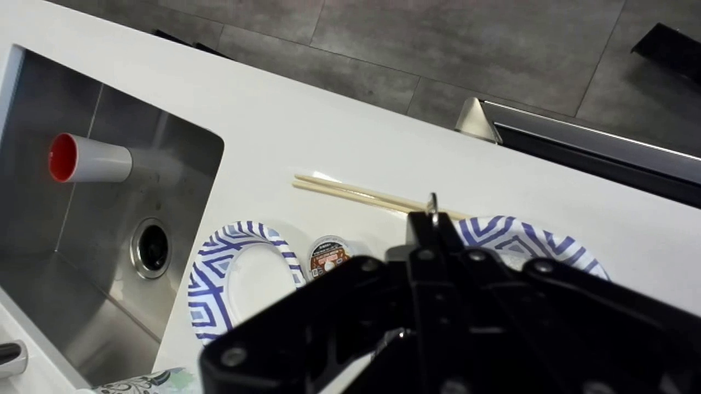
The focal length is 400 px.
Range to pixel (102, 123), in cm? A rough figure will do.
80 cm.
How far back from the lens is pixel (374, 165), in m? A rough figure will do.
0.37 m.
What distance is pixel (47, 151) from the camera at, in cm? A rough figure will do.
81 cm.
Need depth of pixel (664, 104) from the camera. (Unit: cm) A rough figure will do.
98 cm.
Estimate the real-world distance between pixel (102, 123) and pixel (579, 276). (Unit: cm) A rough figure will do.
91 cm.
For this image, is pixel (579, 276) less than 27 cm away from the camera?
Yes.
